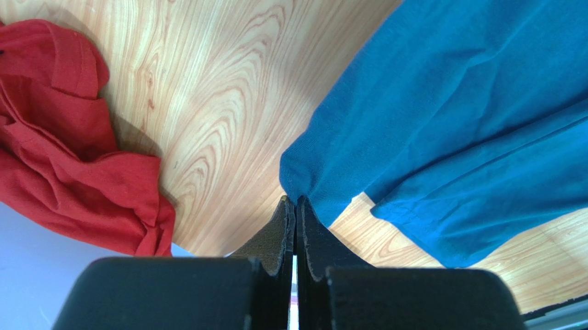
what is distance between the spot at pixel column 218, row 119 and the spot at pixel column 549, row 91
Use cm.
Close to 24.4 centimeters.
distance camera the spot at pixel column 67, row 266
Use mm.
I'd estimate 394 millimeters.
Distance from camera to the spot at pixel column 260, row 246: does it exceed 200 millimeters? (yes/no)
No.
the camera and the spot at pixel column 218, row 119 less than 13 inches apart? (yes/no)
Yes.
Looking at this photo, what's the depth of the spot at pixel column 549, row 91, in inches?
Its depth is about 7.5 inches.
